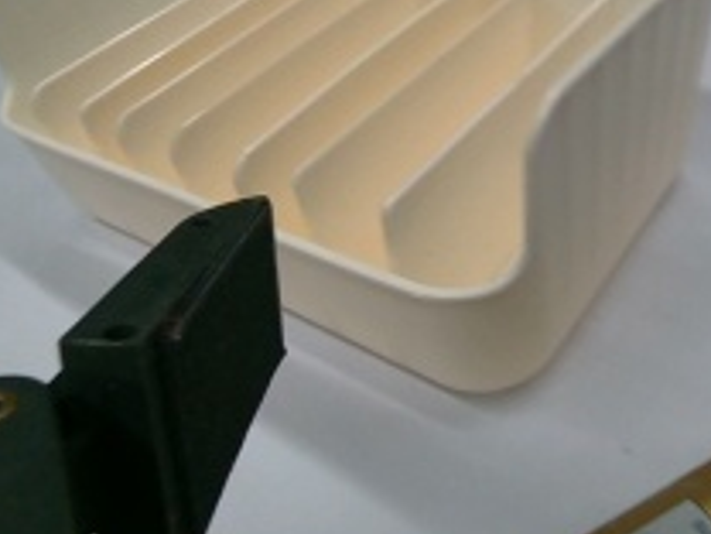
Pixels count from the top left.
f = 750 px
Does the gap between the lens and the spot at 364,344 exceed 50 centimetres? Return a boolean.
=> false
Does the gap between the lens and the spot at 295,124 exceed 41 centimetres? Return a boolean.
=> false
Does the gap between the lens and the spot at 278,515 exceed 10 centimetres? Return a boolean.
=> true
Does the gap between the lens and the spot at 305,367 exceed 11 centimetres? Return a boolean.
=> true
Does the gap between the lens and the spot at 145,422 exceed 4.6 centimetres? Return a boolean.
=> true
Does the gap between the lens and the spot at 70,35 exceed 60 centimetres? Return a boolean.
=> false
